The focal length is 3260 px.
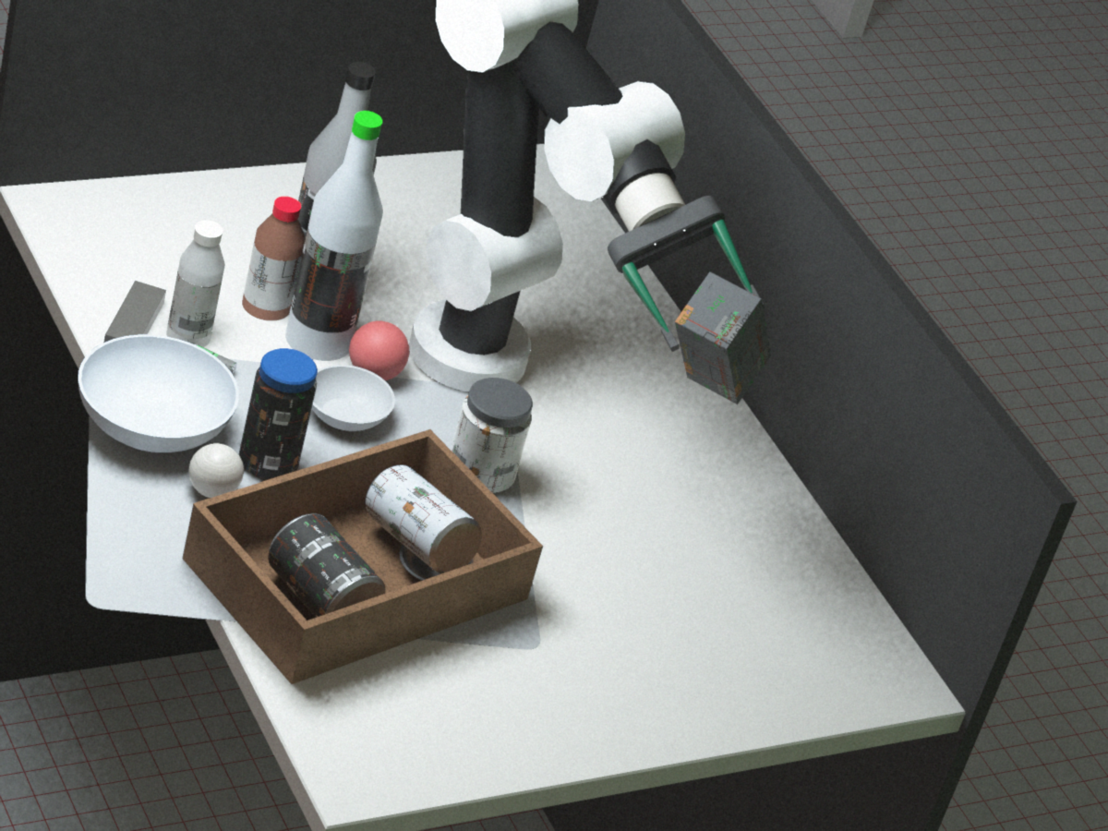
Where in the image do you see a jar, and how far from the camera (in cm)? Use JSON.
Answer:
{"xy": [278, 413], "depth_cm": 337.5}

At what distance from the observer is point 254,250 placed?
11.847ft

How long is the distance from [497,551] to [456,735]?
0.26 meters

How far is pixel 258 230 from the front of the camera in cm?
360.2

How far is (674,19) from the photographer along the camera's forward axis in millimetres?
3779

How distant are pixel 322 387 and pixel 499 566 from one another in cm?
36.5

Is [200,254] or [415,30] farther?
[415,30]

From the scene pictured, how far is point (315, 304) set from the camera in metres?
3.57

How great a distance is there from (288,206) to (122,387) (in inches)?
11.00

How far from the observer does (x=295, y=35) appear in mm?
3772

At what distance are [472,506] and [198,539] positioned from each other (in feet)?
0.99

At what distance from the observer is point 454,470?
3.41 m

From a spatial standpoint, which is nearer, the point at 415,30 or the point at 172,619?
the point at 415,30

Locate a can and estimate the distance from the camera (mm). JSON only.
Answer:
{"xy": [321, 566], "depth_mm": 3244}

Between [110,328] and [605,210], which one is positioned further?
[605,210]

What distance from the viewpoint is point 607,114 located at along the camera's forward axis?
343.0 cm

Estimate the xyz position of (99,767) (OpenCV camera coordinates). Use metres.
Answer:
(-0.585, 0.453, 4.193)

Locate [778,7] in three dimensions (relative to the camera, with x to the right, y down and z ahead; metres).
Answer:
(0.420, -0.761, 6.082)

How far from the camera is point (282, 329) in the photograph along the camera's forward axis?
364.4 centimetres
